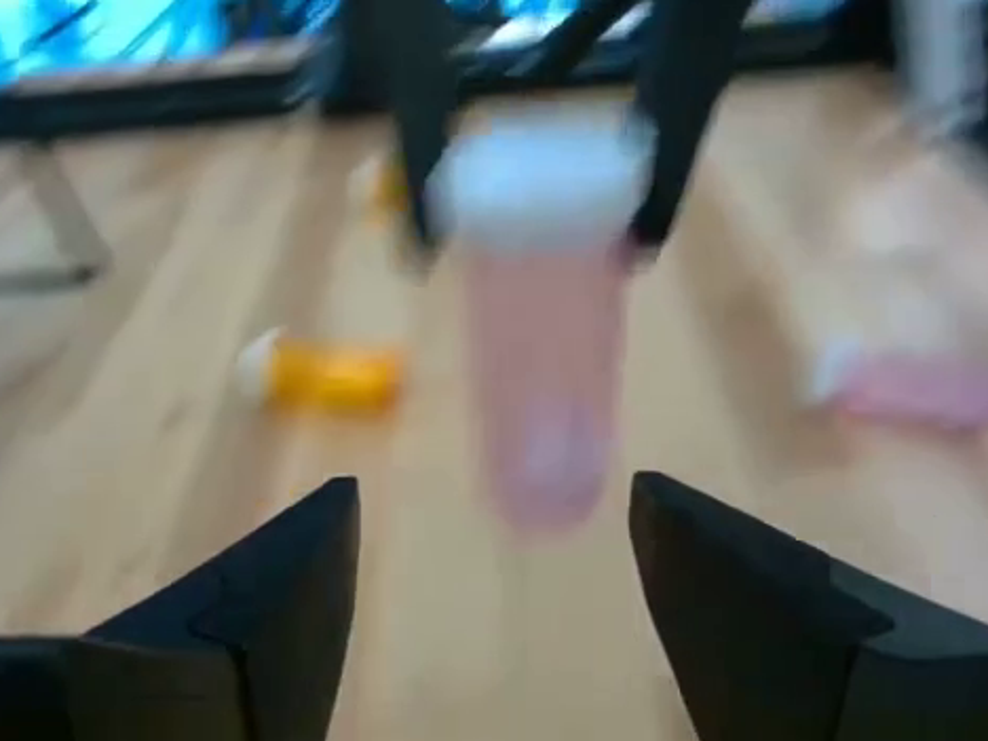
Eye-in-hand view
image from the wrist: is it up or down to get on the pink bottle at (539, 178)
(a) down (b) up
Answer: b
